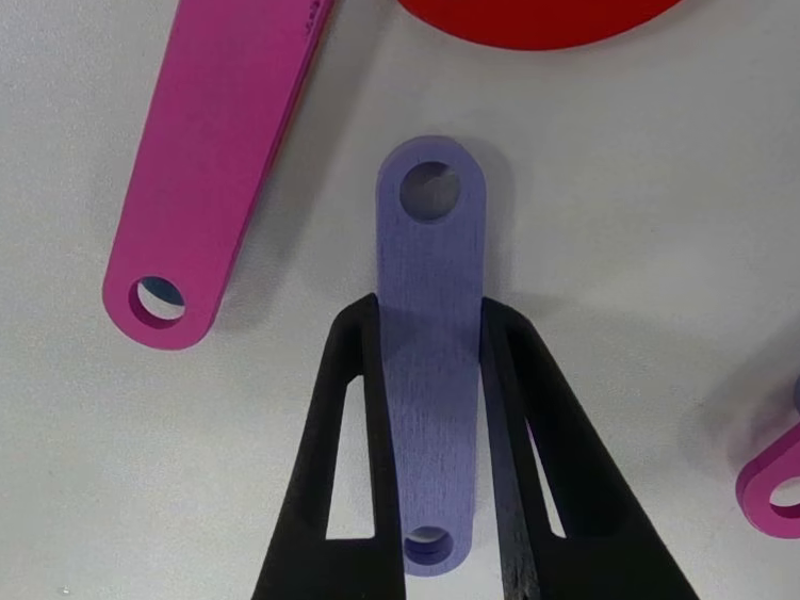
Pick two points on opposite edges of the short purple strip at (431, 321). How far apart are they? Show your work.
Real size ~ 8.1 cm
Edge pixels: (431, 136), (431, 577)
Apparent size = 577 - 136 = 441 px
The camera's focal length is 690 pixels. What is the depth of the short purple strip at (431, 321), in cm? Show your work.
Depth = focal length * real size / apparent size = 690 * 8.1 / 441 = 12.7 cm
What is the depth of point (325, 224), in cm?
12.1
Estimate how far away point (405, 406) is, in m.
0.120
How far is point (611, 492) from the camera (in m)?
0.084
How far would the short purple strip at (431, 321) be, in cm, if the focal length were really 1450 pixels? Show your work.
Depth = focal length * real size / apparent size = 1450 * 8.1 / 441 = 26.6 cm
